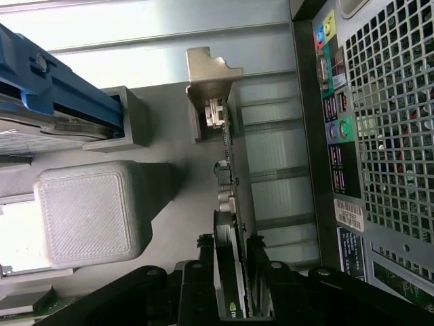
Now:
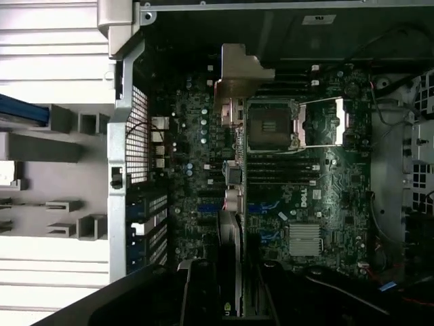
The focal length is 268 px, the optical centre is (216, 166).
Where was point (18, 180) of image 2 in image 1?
hidden
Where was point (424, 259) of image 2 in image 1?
out of view
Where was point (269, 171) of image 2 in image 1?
out of view
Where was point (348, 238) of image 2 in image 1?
out of view
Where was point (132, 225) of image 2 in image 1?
out of view
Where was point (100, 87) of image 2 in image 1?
hidden
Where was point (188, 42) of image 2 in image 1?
out of view
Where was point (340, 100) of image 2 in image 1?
out of view
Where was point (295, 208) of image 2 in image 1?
out of view
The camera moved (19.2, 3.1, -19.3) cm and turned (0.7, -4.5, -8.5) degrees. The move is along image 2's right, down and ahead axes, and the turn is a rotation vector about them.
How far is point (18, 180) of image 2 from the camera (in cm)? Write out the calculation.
Match in image 1: hidden, so can't triangulate
Estimated depth ≈ 39.8 cm
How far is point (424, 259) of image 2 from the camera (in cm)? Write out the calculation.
Match in image 1: out of view, so can't triangulate
Estimated depth ≈ 30.0 cm
